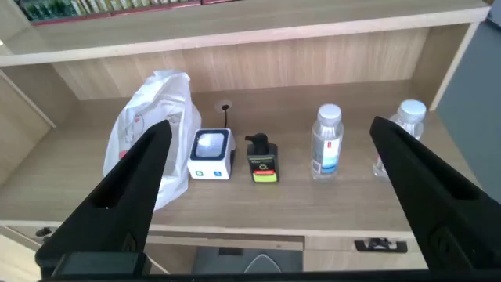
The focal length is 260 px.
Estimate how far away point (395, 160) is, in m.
0.099
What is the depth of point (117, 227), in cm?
7.1
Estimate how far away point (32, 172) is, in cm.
71.1
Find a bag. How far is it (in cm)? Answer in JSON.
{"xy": [160, 103], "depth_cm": 72.4}
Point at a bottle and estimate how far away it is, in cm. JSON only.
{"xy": [327, 126], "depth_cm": 44.3}
